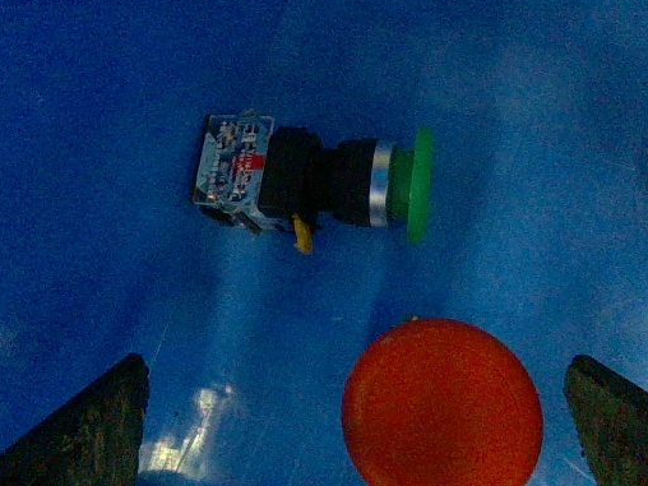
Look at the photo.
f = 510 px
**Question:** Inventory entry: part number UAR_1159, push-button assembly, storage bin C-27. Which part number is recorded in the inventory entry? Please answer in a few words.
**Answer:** Part number UAR_1159

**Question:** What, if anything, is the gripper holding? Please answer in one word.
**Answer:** Nothing

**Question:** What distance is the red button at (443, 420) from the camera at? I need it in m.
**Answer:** 0.091

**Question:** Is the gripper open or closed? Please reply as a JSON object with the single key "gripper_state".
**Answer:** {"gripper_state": "open"}

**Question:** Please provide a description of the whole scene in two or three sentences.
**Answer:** A push button with a green mushroom-shaped cap, a black body and a clear-sided block lies on its side on a blue surface. Nearer the bottom of the view is a round red cap, seen from above. Two dark gripper fingers enter from the lower left and lower right, and a bright reflection is visible on the surface.

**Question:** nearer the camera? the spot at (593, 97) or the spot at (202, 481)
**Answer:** spot at (202, 481)

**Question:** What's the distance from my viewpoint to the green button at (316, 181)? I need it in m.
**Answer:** 0.172

